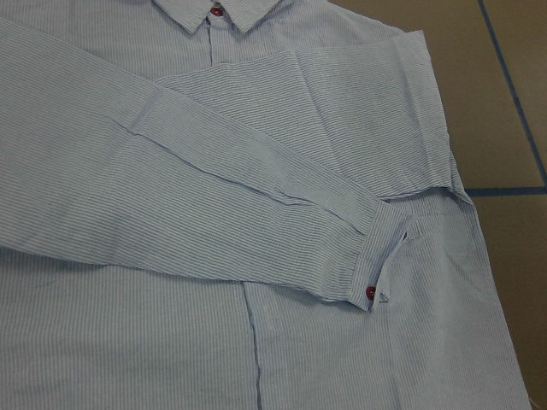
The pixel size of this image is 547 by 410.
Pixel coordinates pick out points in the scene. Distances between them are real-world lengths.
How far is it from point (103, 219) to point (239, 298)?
129 millimetres

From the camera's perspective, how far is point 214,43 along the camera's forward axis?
41.7cm

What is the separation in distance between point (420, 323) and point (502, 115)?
0.320 m

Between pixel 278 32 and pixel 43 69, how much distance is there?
0.803 feet

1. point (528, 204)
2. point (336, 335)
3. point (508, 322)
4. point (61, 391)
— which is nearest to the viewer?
point (61, 391)

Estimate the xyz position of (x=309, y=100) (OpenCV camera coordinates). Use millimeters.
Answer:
(39, -116, 432)

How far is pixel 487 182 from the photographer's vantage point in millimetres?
481

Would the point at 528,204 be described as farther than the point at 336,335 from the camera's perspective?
Yes

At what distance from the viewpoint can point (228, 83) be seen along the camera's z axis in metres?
0.405

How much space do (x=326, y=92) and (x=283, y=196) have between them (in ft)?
0.468

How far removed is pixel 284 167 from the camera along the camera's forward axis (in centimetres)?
39.1

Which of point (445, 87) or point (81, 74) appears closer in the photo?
point (81, 74)

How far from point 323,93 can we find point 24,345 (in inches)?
14.19

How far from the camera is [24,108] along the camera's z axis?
336 millimetres

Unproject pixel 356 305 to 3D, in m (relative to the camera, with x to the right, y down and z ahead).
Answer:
(0.076, 0.090, 0.365)

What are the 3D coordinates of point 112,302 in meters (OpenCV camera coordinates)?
(-0.125, 0.074, 0.308)

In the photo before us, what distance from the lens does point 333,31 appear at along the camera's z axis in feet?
1.573

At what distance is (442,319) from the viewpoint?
15.50 inches

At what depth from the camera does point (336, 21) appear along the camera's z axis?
48.6 cm

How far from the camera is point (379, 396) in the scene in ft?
1.154

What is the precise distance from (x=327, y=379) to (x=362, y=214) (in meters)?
0.159

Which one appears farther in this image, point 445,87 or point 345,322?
point 445,87

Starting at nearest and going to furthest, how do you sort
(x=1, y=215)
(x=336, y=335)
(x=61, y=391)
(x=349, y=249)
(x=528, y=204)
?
1. (x=61, y=391)
2. (x=1, y=215)
3. (x=336, y=335)
4. (x=349, y=249)
5. (x=528, y=204)
